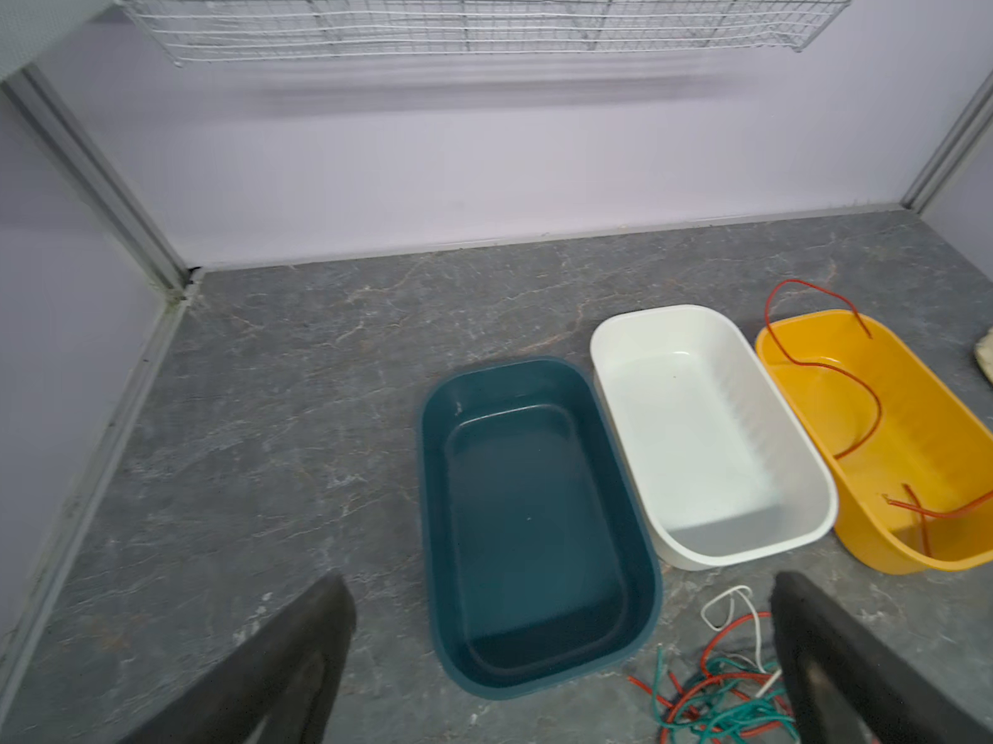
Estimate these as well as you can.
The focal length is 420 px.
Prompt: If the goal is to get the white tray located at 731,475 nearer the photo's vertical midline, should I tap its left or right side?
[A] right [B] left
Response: A

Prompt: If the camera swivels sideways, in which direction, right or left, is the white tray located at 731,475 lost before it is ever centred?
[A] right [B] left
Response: B

